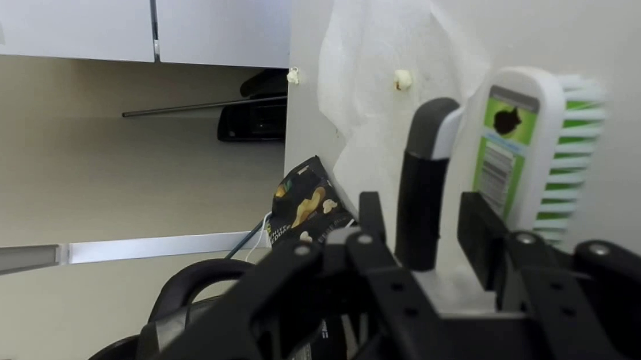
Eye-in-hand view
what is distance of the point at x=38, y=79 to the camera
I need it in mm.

That's 1933 mm.

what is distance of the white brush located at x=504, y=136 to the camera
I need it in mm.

That's 158 mm.

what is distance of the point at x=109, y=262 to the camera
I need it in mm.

That's 763 mm.

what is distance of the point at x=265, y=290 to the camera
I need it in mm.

That's 103 mm.

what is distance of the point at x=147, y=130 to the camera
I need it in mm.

That's 1874 mm.

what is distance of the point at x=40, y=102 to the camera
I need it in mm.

That's 1922 mm.

